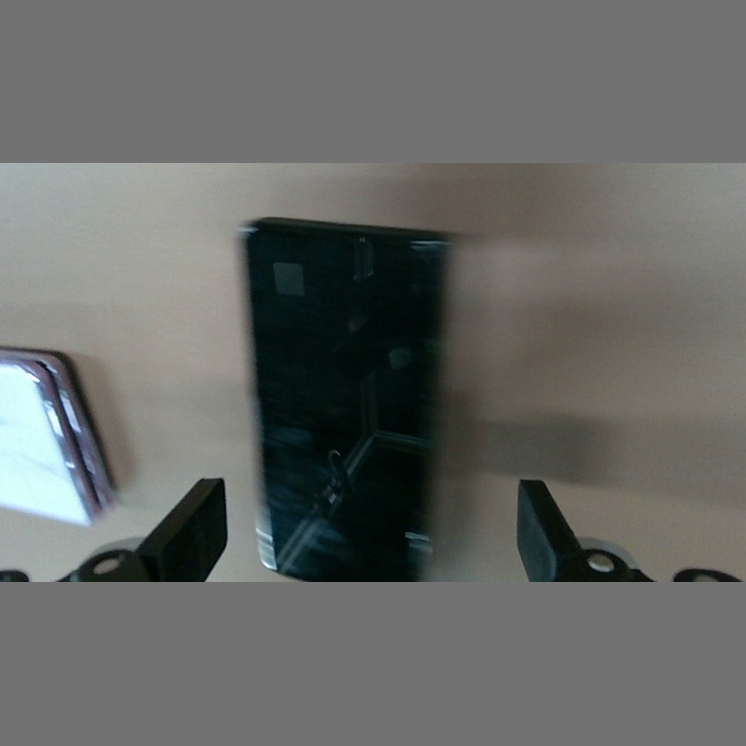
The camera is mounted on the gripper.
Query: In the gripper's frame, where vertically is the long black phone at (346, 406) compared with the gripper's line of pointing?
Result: Up by 2.8 centimetres
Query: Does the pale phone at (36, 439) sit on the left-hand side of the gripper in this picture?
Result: Yes
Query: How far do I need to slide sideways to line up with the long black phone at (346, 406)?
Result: Left by 0.9 centimetres
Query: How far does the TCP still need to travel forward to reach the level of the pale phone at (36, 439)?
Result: 6.3 centimetres
